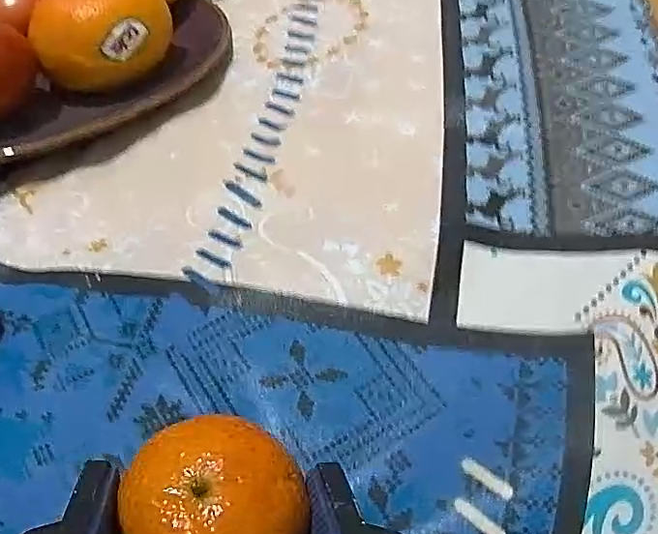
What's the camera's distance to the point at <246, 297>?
Roughly 6.4 inches from the viewpoint.
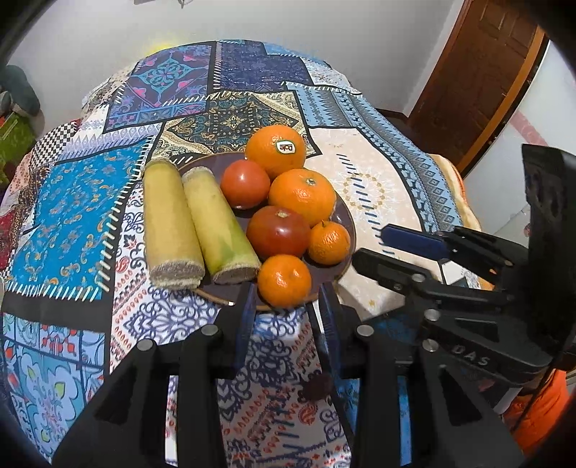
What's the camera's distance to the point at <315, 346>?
Roughly 6.1 inches from the viewpoint.
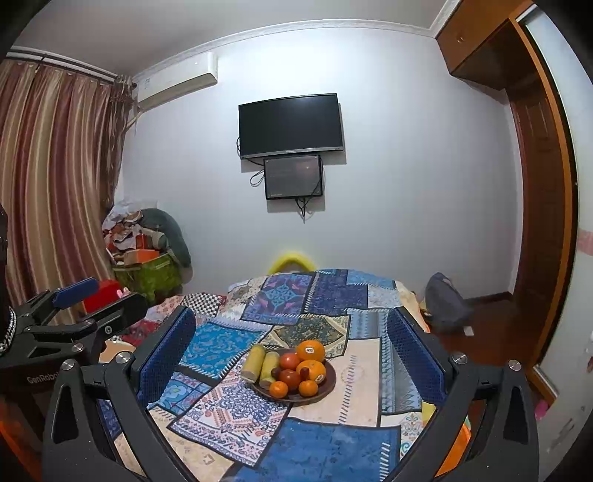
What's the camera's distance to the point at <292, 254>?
Roughly 66.5 inches from the viewpoint.
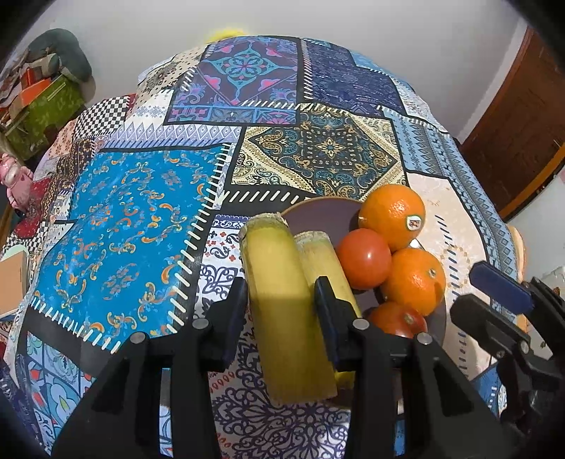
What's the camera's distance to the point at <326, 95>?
Roughly 12.0 inches from the viewpoint.
